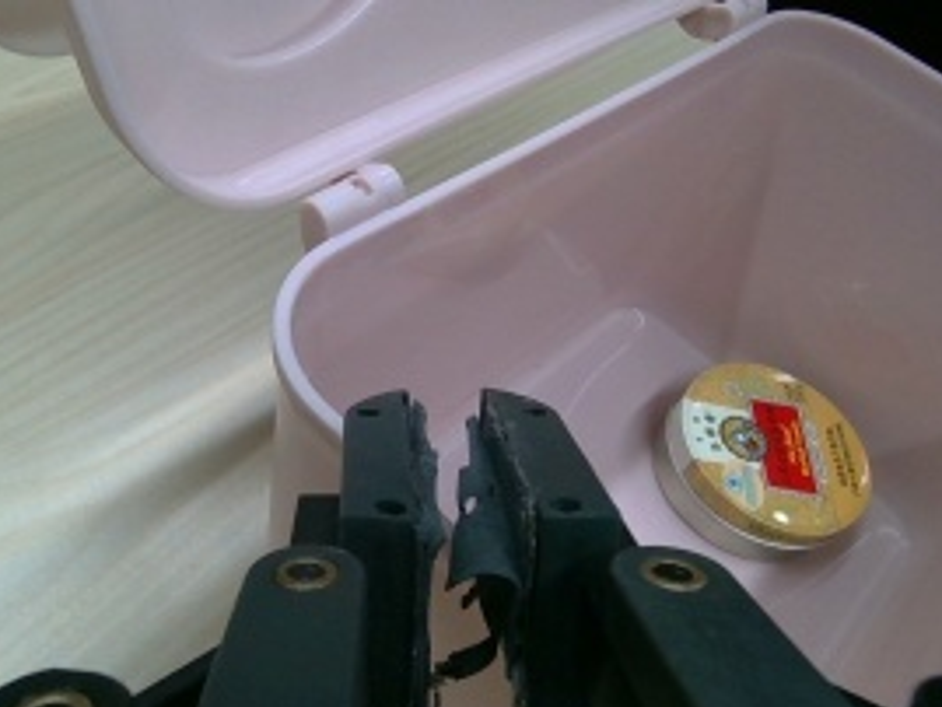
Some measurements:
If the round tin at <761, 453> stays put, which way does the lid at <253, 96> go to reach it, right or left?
right
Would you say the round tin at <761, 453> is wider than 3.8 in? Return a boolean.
false
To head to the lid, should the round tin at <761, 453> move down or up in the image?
up
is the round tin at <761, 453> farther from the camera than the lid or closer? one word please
farther
